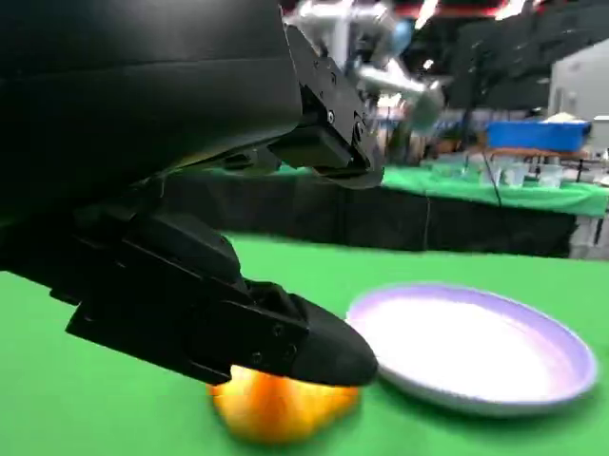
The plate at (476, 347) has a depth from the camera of 33 centimetres.
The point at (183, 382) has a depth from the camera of 28 centimetres.
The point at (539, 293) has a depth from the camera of 47 centimetres.
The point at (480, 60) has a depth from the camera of 228 centimetres.
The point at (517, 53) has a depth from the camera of 213 centimetres.
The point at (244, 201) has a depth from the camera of 94 centimetres.
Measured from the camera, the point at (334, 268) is 55 centimetres away.
